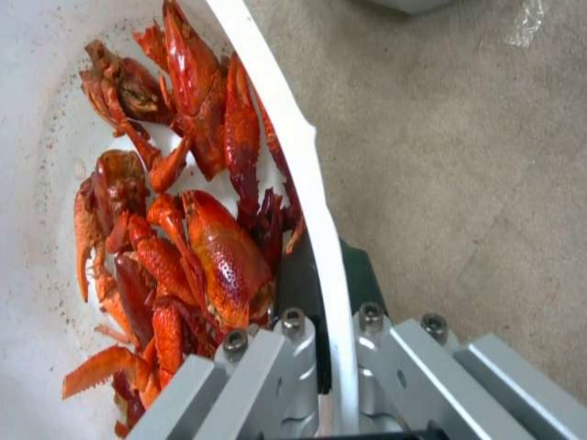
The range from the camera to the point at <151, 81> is 163 mm.
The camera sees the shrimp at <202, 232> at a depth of 142 mm.
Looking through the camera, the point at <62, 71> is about 166 mm away.
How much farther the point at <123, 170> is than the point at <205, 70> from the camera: 27 mm.
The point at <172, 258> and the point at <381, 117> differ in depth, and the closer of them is the point at <172, 258>.
